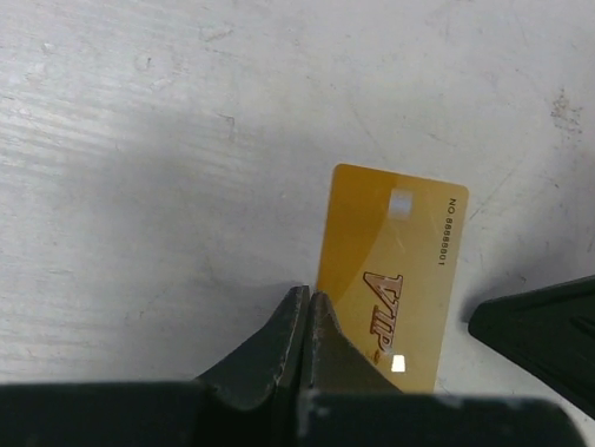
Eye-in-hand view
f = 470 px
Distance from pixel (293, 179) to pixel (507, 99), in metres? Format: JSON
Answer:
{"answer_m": 0.087}
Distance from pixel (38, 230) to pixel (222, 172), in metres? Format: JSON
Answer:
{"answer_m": 0.052}
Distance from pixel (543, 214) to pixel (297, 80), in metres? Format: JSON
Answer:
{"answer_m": 0.111}
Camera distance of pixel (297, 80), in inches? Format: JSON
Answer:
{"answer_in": 5.7}
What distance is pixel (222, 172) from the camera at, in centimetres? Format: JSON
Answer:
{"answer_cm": 14.1}
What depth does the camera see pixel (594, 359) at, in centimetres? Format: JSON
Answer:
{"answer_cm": 13.7}
